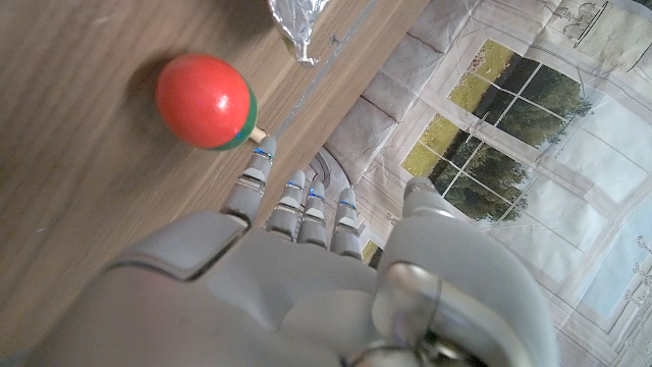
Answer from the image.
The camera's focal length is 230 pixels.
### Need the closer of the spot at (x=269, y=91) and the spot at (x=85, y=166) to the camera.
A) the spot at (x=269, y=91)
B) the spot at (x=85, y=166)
B

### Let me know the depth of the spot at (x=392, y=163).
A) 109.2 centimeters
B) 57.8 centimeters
B

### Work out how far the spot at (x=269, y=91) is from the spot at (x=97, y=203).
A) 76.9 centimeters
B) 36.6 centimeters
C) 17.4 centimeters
C

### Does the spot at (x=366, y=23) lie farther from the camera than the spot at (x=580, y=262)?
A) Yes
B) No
B

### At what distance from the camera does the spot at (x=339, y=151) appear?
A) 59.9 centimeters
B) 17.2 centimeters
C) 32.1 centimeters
A

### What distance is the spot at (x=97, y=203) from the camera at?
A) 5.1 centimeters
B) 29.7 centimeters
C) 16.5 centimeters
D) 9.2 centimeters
C

